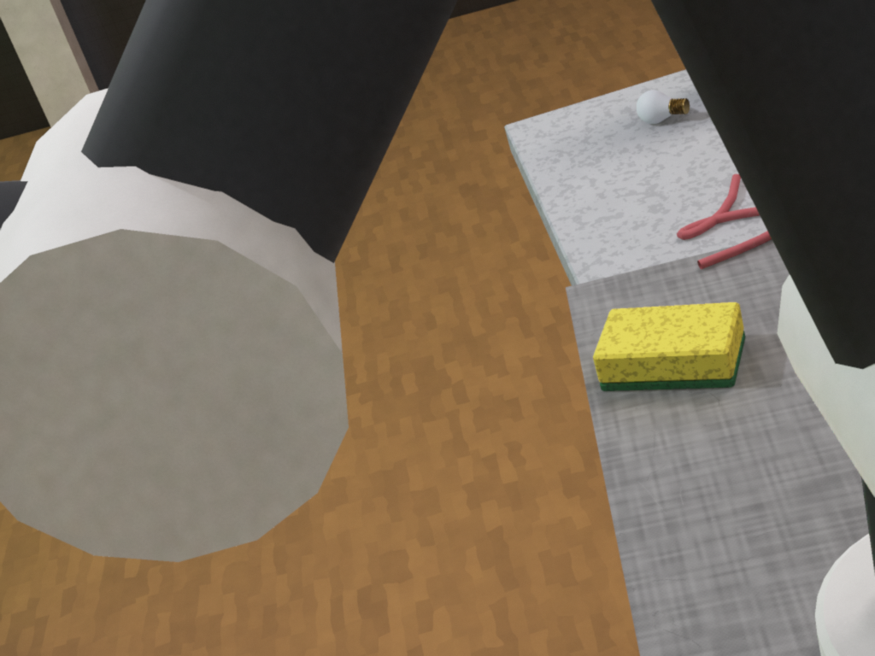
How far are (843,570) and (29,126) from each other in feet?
12.30

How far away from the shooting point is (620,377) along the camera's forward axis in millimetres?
840

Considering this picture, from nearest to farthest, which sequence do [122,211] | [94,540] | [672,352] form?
[122,211], [94,540], [672,352]

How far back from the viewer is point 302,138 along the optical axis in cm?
35.3

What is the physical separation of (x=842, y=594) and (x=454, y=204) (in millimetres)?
2255

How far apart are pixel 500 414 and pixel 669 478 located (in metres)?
1.38

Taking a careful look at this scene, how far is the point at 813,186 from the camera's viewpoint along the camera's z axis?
1.433ft

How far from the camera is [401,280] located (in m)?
2.61

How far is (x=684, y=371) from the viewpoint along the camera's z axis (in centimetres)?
82.2

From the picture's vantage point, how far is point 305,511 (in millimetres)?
2069

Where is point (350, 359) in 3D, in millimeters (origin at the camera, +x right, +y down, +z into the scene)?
(-157, 56, 2413)

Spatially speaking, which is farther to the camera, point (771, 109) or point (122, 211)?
point (771, 109)

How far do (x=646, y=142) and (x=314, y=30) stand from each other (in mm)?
824

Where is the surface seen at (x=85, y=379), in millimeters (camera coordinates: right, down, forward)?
(-90, 13, 341)

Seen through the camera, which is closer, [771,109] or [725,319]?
[771,109]

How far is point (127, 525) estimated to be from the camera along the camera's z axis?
36.6cm

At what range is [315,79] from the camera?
34.9 cm
